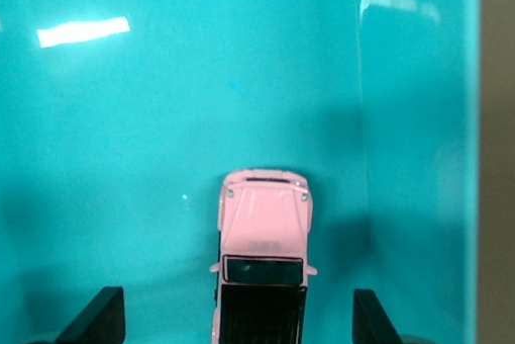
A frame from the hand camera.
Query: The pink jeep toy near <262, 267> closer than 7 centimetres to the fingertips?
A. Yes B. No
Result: A. Yes
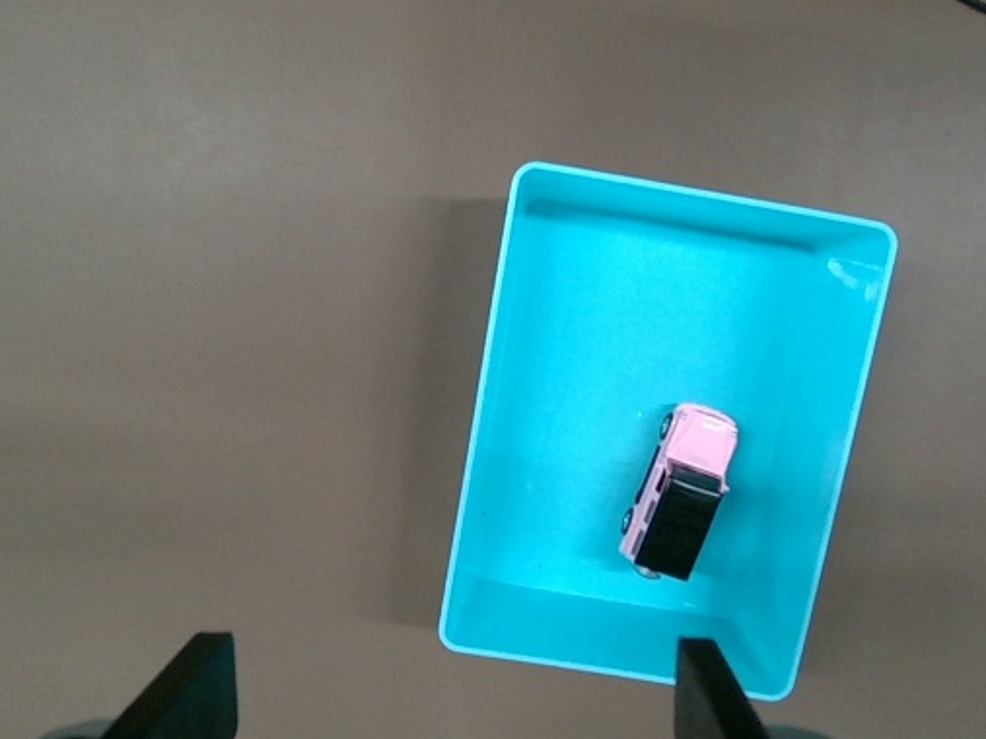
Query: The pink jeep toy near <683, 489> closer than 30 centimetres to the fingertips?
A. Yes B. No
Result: B. No
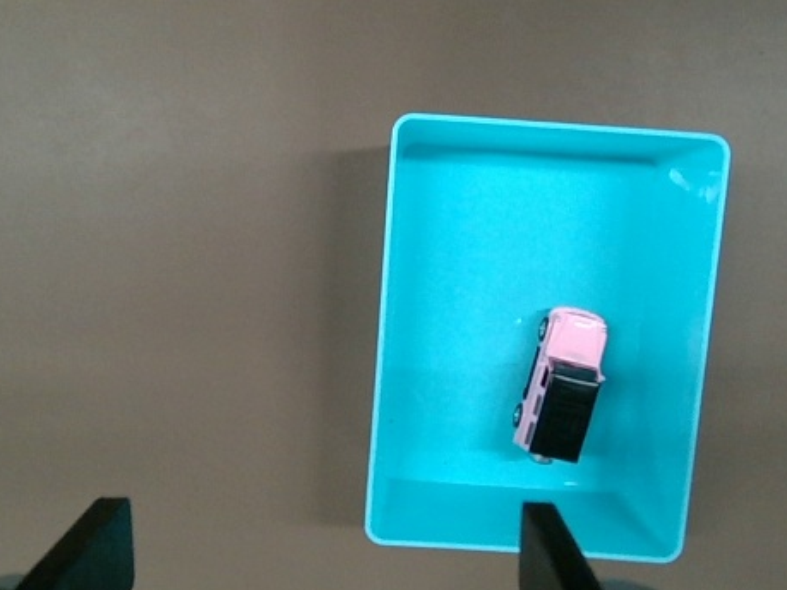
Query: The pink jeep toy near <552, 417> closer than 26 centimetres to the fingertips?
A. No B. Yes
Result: A. No
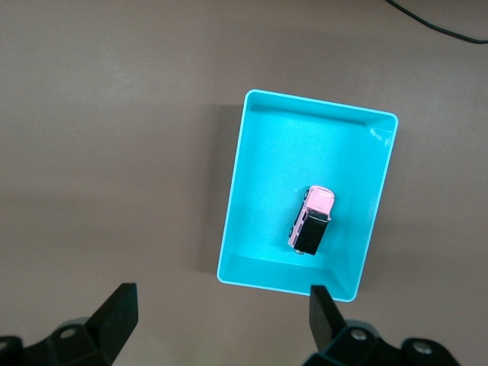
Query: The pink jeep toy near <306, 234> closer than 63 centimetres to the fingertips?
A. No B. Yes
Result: B. Yes
